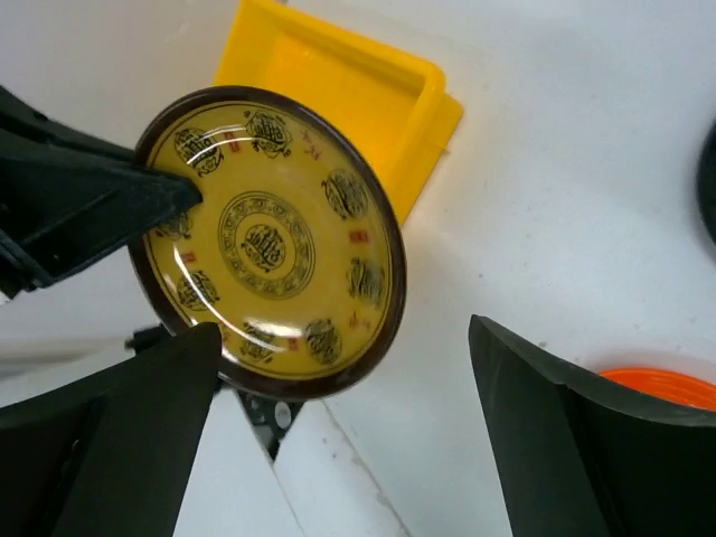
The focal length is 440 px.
- Which way is the yellow bin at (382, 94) from the fingertips, left or right, and how far (centimetres)?
- 2.9 centimeters to the right.
- how far is the orange plate at (672, 386) off the gripper centerline, left or right (centimetres)?
- 17.8 centimeters to the right.
- From where this photo was taken, how far away is the orange plate at (672, 386) (centimetres)?
- Around 24.1 centimeters.
- Compute the distance along the gripper's forward axis from the finger tips to the yellow bin. Give it in centimetres.
- Around 33.6 centimeters.
